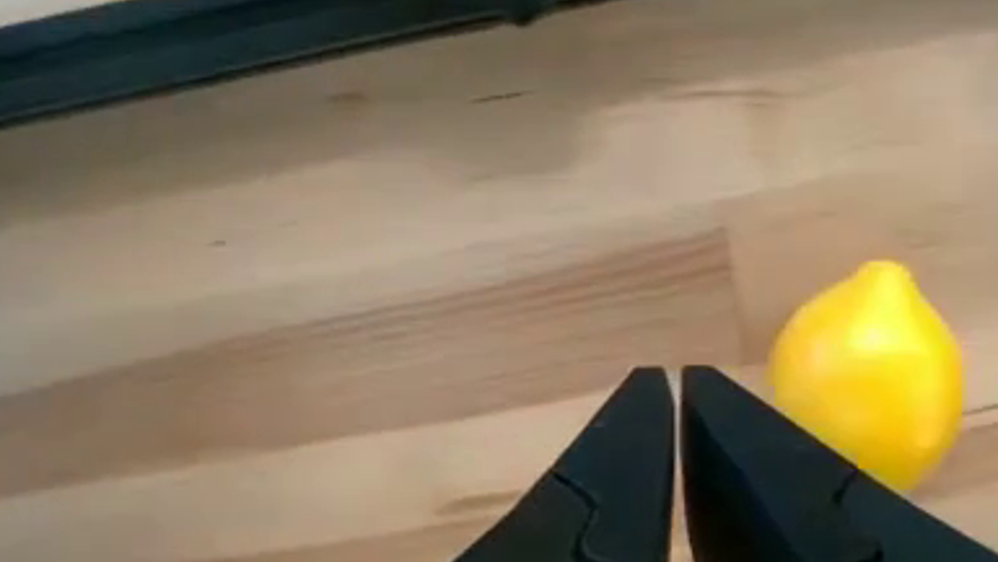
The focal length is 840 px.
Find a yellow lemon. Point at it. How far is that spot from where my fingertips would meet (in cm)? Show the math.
Where the fingertips would meet: pixel (686, 393), depth: about 10.9 cm
Yellow lemon: pixel (867, 363), depth: about 17.9 cm
Forward = object depth - fingertip depth = 17.9 - 10.9 = 7.0 cm
Right of the fingertips: about 4.5 cm
Down from the fingertips: about 0.6 cm
Straight-line distance = sqrt(forward^2 + right^2 + down^2) = sqrt(7.0^2 + 4.5^2 + 0.6^2) = 8.3 cm
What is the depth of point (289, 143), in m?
0.213
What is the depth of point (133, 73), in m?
0.196
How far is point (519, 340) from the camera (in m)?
0.215
